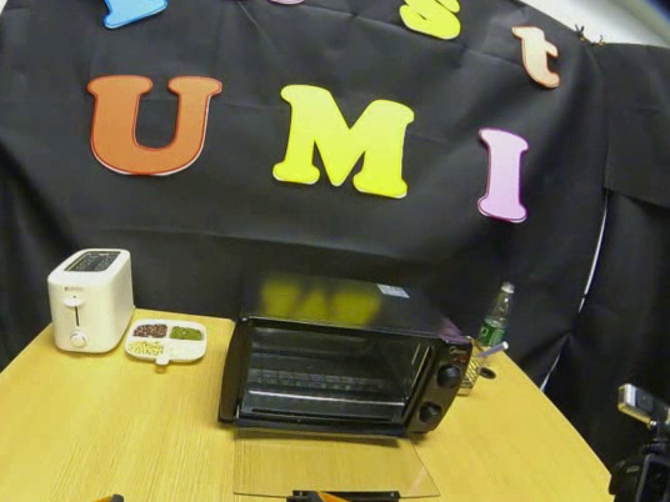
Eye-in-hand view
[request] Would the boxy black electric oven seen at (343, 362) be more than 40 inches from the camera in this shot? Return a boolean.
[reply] False
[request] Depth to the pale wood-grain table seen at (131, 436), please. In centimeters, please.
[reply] It's about 39.8 centimeters away.
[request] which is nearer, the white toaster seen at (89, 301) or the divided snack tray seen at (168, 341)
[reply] The white toaster is closer.
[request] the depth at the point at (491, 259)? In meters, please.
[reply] 1.038 meters, roughly.
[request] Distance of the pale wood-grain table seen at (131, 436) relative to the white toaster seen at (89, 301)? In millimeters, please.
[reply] Estimated: 262 millimeters.
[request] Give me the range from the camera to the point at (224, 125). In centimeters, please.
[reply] 84.3 centimeters.
